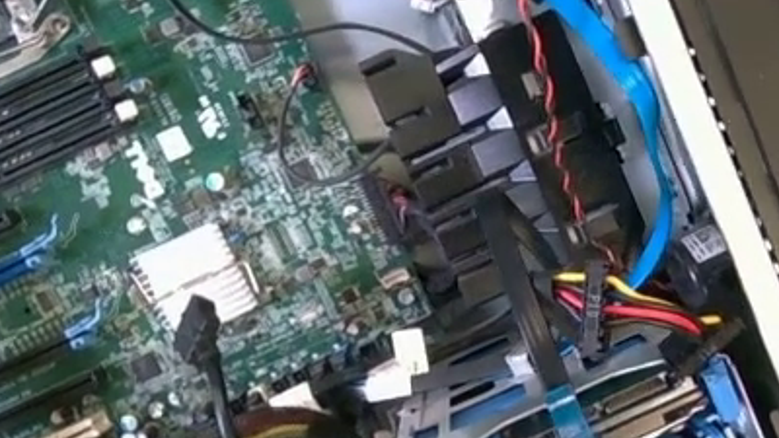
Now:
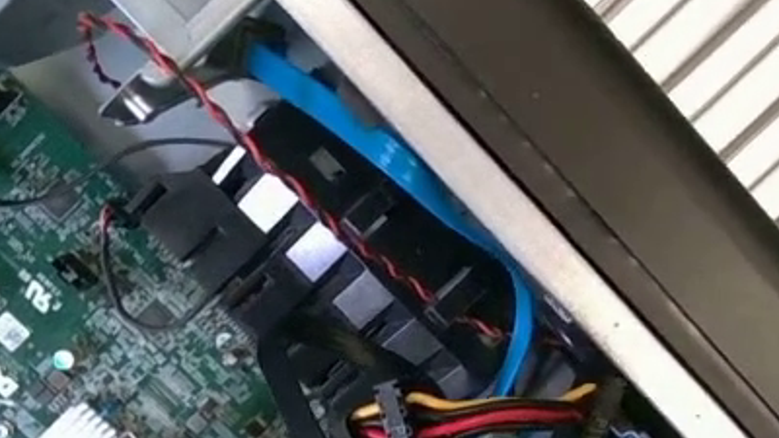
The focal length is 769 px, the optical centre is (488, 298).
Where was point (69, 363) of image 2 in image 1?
[217, 186]
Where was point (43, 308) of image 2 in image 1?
[209, 134]
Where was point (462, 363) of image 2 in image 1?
hidden
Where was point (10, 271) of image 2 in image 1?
[193, 93]
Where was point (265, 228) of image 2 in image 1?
[462, 121]
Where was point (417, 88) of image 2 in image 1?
[679, 43]
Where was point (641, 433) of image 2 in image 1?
[731, 361]
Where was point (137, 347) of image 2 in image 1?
[276, 193]
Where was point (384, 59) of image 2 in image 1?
[664, 13]
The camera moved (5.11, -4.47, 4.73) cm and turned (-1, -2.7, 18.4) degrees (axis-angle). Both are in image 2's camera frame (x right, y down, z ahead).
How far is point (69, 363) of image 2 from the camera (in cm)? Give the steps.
Same point in image 1: (217, 186)
Lens distortion: small
With the camera's turn undone = (217, 186) rotated by (1, 2.7, -18.4) degrees = (233, 259)
Disparity in x = 233 - 69 = 164 px
Pixels from centre = 233 - 488 = -255 px
Depth = (focal length × move right - pixels from centre × move ahead) / disparity = (769 × 5.11 - (-255) × 4.73) / 164 = (3929.59 - (-1206.15)) / 164 = 5135.74 / 164 = 31.3 cm
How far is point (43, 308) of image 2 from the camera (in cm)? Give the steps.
Same point in image 1: (209, 134)
Lens distortion: small
With the camera's turn undone = (209, 134) rotated by (1, 2.7, -18.4) degrees = (209, 213)
Disparity in x = 209 - 43 = 166 px
Pixels from centre = 209 - 488 = -279 px
Depth = (focal length × move right - pixels from centre × move ahead) / disparity = (769 × 5.11 - (-279) × 4.73) / 166 = (3929.59 - (-1319.67)) / 166 = 5249.26 / 166 = 31.6 cm
